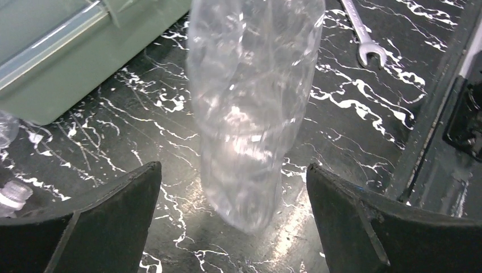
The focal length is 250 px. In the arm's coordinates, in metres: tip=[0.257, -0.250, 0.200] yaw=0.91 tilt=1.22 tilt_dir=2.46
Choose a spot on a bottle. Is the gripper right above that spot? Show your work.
Bottle: pixel (15, 193)
Spot straight below the gripper: (224, 200)
Offset right in the picture ≈ -0.241 m
Offset up in the picture ≈ 0.001 m
Picture right, in the arm's axes = (cos(yaw), sin(yaw)) = (cos(0.91), sin(0.91)) = (0.614, 0.790)
Picture up, in the arm's axes = (-sin(yaw), cos(yaw)) = (-0.790, 0.614)
Move = offset right · picture right + offset up · picture up = -0.241 · (0.614, 0.790) + 0.001 · (-0.790, 0.614) = (-0.149, -0.190) m
Goal = tip + move = (0.257, -0.250) + (-0.149, -0.190) = (0.108, -0.440) m
Length of the move = √((-0.149)² + (-0.190)²) = 0.241 m
Lined up (within 0.02 m)? 0.241 ≥ 0.02, so no
